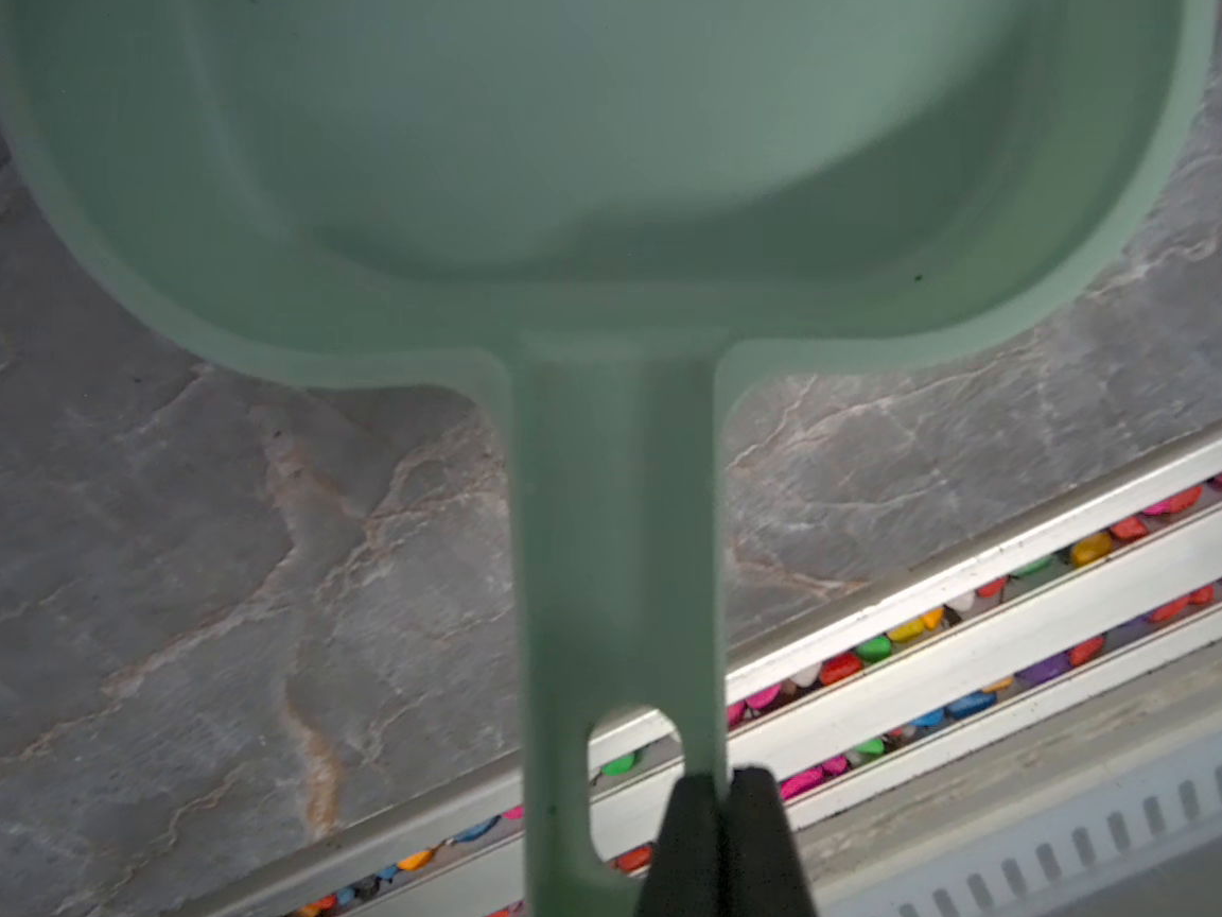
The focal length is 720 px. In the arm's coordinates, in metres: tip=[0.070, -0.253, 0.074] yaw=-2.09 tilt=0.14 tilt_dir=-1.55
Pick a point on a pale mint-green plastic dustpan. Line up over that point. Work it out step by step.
Pale mint-green plastic dustpan: at (592, 103)
Spot straight below the gripper: (694, 777)
Error right in the image ≈ -0.009 m
Error up in the image ≈ 0.081 m
Image right, in the arm's axes = (cos(yaw), sin(yaw)) = (cos(-2.09), sin(-2.09)) = (-0.496, -0.868)
Image up, in the arm's axes = (-sin(yaw), cos(yaw)) = (0.868, -0.496)
Move = error right × image right + error up × image up = -0.009 × (-0.496, -0.868) + 0.081 × (0.868, -0.496) = (0.075, -0.032) m
Target = tip + move = (0.070, -0.253) + (0.075, -0.032) = (0.145, -0.285) m
Length of the move = √(0.075² + (-0.032)²) = 0.082 m
Already lined up (within 0.02 m)? 0.082 ≥ 0.02, so no
